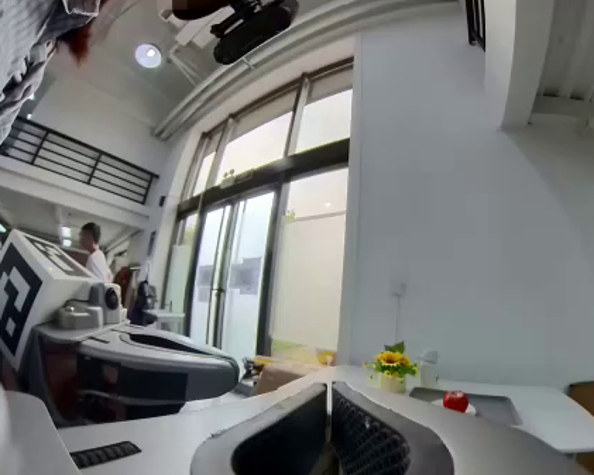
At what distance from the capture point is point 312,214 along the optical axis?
84.35 inches

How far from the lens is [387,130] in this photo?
156.0 cm

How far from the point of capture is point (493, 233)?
92.1 cm

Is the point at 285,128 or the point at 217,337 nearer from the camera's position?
the point at 217,337

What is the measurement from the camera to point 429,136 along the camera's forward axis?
1.332m

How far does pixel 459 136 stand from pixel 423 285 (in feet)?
3.553

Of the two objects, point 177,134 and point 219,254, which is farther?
point 177,134

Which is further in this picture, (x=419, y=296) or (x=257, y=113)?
(x=257, y=113)

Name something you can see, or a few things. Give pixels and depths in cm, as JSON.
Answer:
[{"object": "apple", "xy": [456, 401], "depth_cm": 38.5}]

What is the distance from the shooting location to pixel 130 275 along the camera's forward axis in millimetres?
3321

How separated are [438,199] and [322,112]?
212.7cm

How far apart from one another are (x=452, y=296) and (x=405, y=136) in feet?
3.944

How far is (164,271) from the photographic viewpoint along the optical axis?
371.8cm

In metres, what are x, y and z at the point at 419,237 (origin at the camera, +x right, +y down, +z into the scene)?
(0.740, -0.022, 1.175)

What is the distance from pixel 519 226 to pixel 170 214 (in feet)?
16.032

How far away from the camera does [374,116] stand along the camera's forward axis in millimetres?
1685

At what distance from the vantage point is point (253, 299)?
2.239 metres

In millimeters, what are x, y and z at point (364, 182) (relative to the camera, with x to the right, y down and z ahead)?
(487, -417, 1530)
